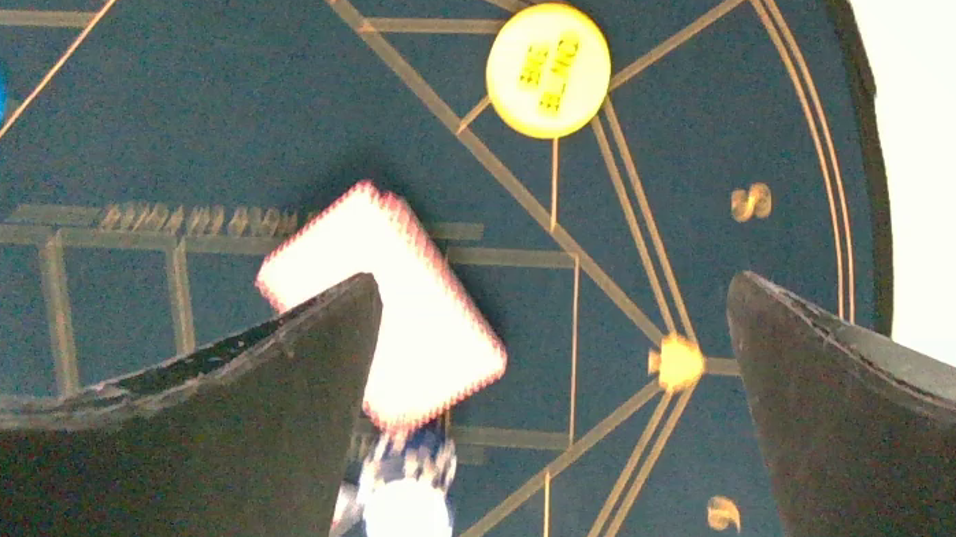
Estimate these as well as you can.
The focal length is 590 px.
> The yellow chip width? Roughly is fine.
The yellow chip: about 5 cm.
